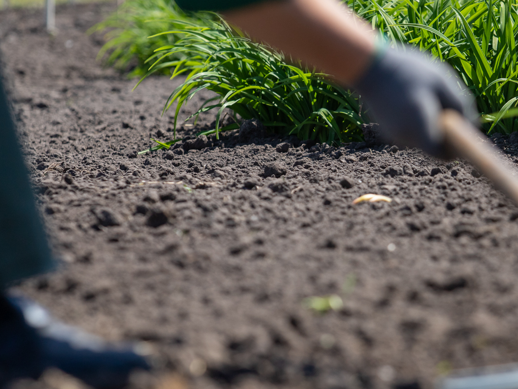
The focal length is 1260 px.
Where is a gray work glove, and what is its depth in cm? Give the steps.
Pixel: (412, 96)
Edge pixels: (370, 66), (473, 121)
Apparent size = √((473 - 370)² + (121 - 66)²) = 117 px
Real size ≈ 11.8 cm
Depth = focal length · real size / apparent size = 1260 · 11.8 / 117 = 127.1 cm
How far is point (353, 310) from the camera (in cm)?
136.7
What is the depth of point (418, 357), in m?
1.28
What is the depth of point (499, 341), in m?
1.30
